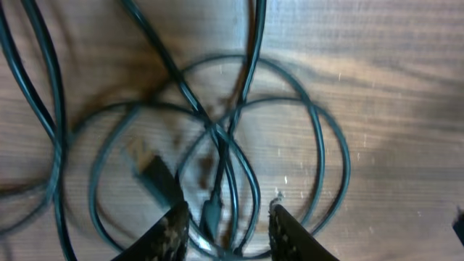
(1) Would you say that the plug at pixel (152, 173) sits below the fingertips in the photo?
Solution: No.
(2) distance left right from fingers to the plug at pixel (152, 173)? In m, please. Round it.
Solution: Left: 0.05 meters.
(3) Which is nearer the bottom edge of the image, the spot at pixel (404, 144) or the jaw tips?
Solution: The jaw tips.
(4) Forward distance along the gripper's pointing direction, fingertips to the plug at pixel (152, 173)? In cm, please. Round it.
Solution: ~5 centimeters.
